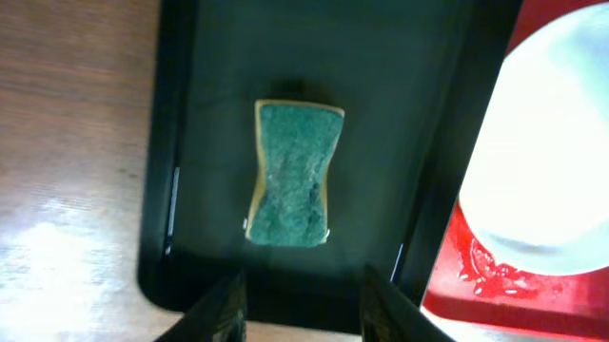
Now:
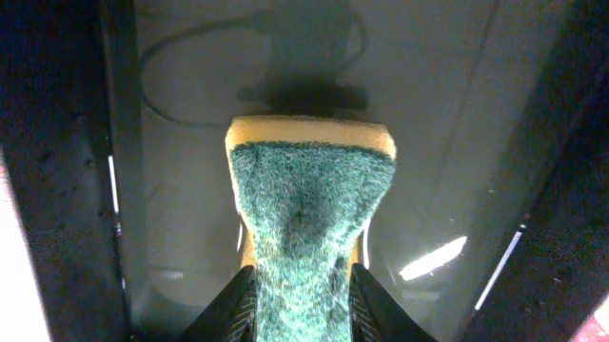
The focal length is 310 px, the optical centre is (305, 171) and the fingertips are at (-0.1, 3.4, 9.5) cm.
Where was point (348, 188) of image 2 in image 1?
[320, 131]
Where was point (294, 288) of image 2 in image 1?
[289, 193]
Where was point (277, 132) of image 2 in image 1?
[284, 101]
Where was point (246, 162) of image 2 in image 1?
[268, 112]
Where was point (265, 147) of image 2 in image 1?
[279, 105]
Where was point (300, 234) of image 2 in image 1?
[294, 155]
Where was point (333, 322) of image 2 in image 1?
[311, 224]
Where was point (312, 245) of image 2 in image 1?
[300, 164]
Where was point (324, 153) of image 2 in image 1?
[308, 107]
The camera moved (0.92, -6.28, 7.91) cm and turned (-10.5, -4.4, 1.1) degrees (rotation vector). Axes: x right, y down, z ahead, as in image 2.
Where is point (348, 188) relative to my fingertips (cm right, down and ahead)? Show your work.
Match in image 1: (320, 131)
Lens distortion: small
Corrected for the turn = (320, 131) rotated by (10.5, 4.4, -1.1) degrees = (344, 70)
Shift in y = 70 - 188 = -118 px
Pixels from centre = 70 - 171 = -101 px
Depth = (focal length · move down - pixels from centre · move ahead) / shift = (310 · (-6.28) - (-101) · 7.91) / (-118) = (-1946.8 - (-798.91)) / (-118) = -1147.89 / (-118) = 9.7 cm
Right of the camera = (x - centre x) · depth / focal length = (348 - 305) · 9.7 / 310 = 1.3 cm
Down from the camera = (y - centre y) · depth / focal length = (188 - 171) · 9.7 / 310 = 0.5 cm
Offset = (right, down, depth) - fingertips = (1.3, 0.5, 9.7) - (-0.1, 3.4, 9.5) = (1.4, -2.9, 0.2) cm
Is that point where the fingertips would close? no
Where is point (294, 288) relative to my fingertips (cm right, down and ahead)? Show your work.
Match in image 1: (289, 193)
Lens distortion: small
Corrected for the turn = (289, 193) rotated by (10.5, 4.4, -1.1) degrees = (313, 136)
Shift in y = 136 - 288 = -152 px
Pixels from centre = 136 - 171 = -35 px
Depth = (focal length · move down - pixels from centre · move ahead) / shift = (310 · (-6.28) - (-35) · 7.91) / (-152) = (-1946.8 - (-276.85)) / (-152) = -1669.95 / (-152) = 11.0 cm
Right of the camera = (x - centre x) · depth / focal length = (294 - 305) · 11.0 / 310 = -0.4 cm
Down from the camera = (y - centre y) · depth / focal length = (288 - 171) · 11.0 / 310 = 4.2 cm
Offset = (right, down, depth) - fingertips = (-0.4, 4.2, 11.0) - (-0.1, 3.4, 9.5) = (-0.3, 0.8, 1.5) cm
Is that point where the fingertips would close? maybe
